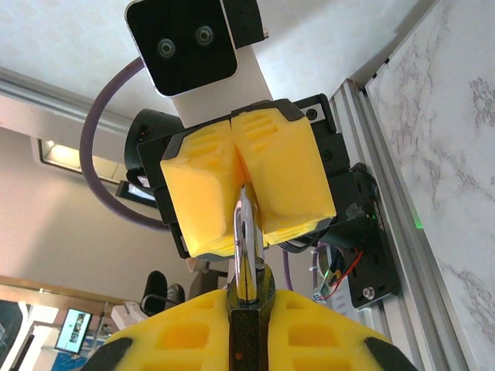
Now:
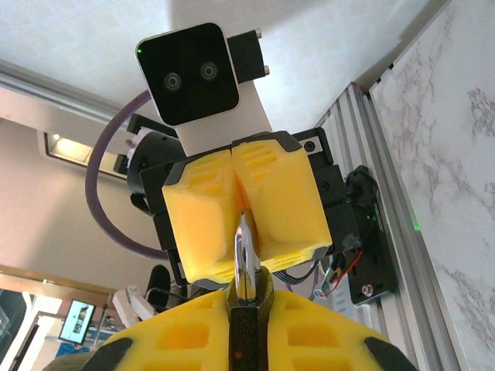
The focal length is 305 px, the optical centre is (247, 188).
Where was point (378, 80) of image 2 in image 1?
[374, 76]
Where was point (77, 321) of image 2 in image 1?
[74, 330]
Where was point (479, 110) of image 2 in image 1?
[481, 100]
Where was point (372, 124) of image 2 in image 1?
[369, 121]
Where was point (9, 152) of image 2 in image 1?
[3, 160]
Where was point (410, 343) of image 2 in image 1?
[415, 347]
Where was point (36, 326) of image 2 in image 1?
[32, 336]
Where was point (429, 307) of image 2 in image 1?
[435, 309]
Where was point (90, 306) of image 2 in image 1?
[87, 314]
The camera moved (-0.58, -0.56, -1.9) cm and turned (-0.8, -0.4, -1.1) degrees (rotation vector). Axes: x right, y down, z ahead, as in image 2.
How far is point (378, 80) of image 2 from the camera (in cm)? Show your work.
Same point in image 1: (374, 76)
Lens distortion: small
Corrected for the turn = (374, 76) rotated by (0.8, 0.4, 1.1) degrees = (379, 73)
Shift in y = 73 - 80 = -7 px, too small to triangulate
Depth by eye ≈ 53.9 cm
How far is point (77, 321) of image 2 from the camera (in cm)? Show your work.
Same point in image 1: (74, 330)
Lens distortion: small
Corrected for the turn = (74, 330) rotated by (0.8, 0.4, 1.1) degrees = (75, 321)
Shift in x = 75 - 77 = -2 px, too small to triangulate
Depth by eye ≈ 278.7 cm
